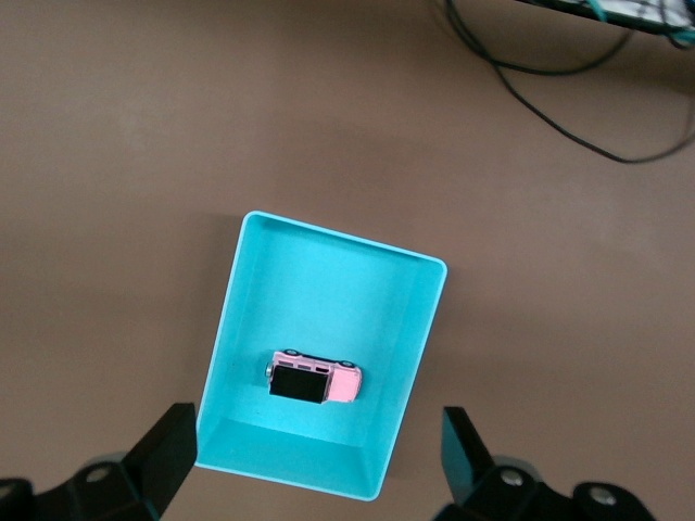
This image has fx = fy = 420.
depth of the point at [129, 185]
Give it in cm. 56.1 cm
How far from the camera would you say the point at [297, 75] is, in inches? 21.8 in
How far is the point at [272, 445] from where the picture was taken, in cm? 57.4 cm
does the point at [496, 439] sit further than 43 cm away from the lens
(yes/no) yes
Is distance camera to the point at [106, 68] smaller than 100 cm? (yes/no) yes
